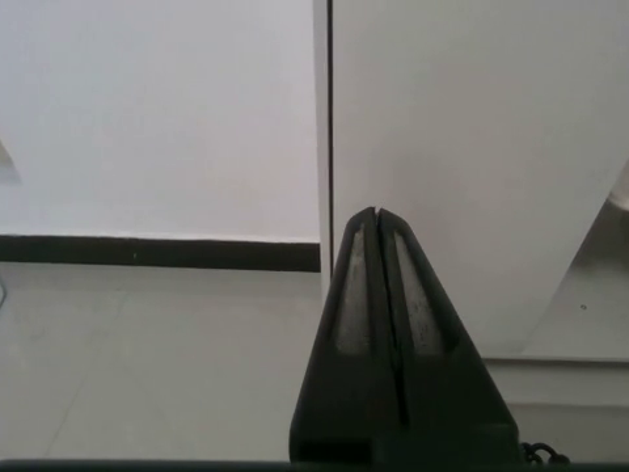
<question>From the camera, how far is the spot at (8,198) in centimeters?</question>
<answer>85.1 cm</answer>
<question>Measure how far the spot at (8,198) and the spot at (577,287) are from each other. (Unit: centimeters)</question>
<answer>104.1 cm</answer>
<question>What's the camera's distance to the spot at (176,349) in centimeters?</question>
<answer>79.2 cm</answer>
